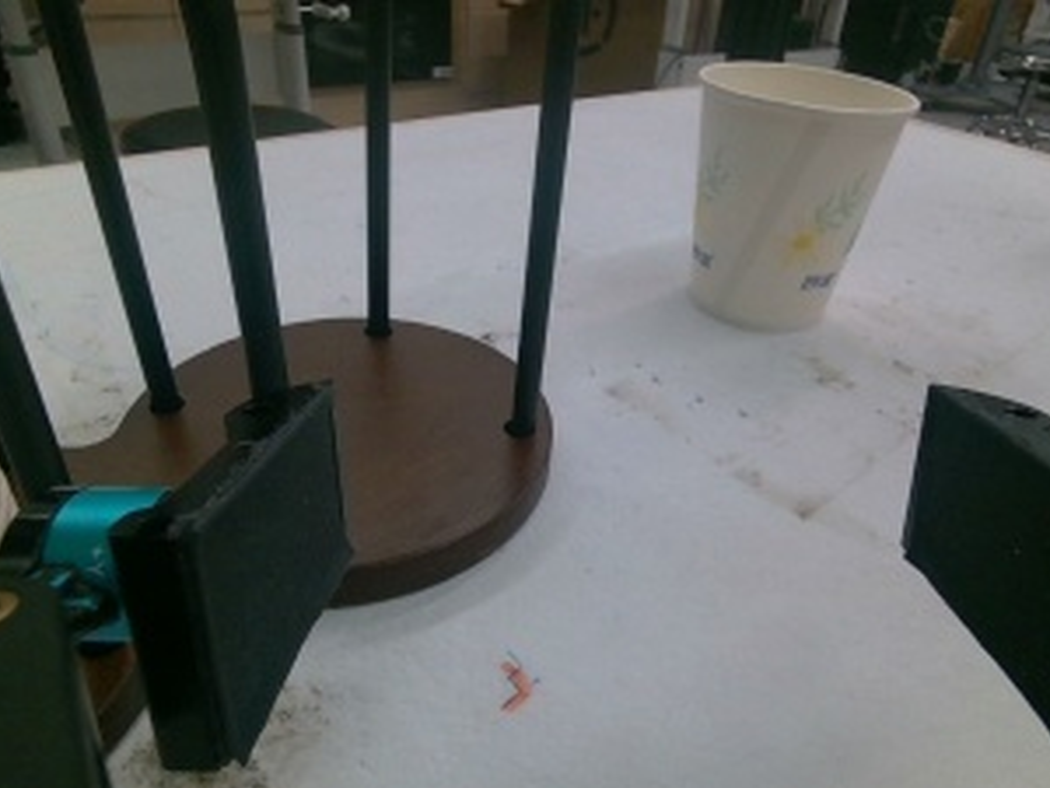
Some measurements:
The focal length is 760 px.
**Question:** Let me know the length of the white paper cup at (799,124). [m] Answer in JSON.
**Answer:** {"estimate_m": 0.103}

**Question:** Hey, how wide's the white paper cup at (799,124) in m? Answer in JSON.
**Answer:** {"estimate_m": 0.057}

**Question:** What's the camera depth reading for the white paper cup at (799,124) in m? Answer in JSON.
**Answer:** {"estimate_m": 0.235}

